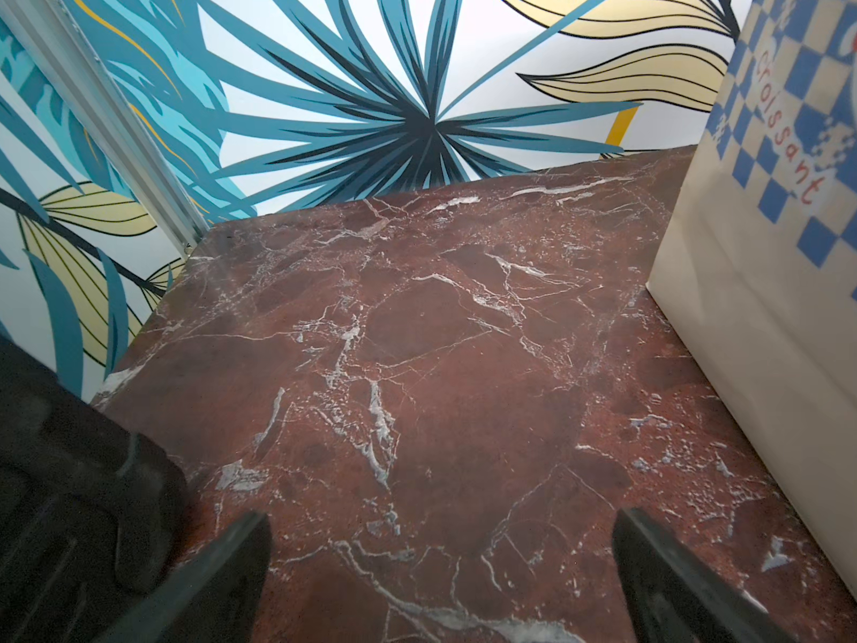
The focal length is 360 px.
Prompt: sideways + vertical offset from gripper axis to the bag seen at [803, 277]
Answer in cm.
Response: Right: 12.6 centimeters / up: 4.4 centimeters.

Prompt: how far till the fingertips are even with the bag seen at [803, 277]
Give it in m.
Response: ~0.055 meters.

